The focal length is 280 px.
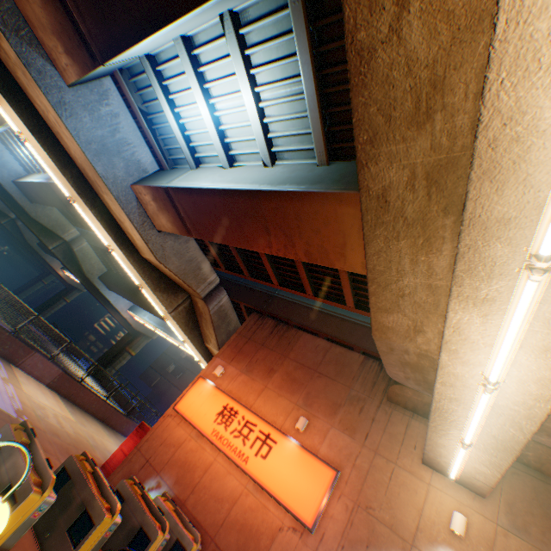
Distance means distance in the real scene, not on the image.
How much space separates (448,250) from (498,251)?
39.1 inches

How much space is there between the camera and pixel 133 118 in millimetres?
10594

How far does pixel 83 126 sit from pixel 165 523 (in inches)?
467

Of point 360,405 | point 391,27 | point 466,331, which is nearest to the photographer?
point 391,27

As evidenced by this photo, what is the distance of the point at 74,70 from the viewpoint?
8016mm

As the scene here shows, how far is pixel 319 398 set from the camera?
404 inches

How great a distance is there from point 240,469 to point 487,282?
9422mm

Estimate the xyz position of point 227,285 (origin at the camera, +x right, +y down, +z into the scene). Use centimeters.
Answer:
(-298, 62, 1719)

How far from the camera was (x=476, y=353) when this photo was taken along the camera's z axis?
4152 millimetres

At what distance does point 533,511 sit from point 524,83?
9.65 metres

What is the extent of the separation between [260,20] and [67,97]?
694 centimetres

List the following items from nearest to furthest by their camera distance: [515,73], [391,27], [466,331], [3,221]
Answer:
[515,73] < [391,27] < [466,331] < [3,221]

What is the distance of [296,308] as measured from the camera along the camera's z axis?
46.3 ft

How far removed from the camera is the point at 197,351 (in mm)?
17219

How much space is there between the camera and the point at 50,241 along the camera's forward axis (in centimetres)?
2780

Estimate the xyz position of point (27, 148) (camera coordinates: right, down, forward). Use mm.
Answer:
(-18193, -9334, 20250)

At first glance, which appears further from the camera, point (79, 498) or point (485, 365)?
point (79, 498)

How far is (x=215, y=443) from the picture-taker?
984cm

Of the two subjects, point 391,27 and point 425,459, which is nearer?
point 391,27

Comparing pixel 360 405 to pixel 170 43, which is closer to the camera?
pixel 170 43

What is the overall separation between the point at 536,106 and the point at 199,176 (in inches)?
335

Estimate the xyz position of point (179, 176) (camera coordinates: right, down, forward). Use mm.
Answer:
(-3373, -3464, 9680)

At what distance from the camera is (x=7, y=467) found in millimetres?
4602
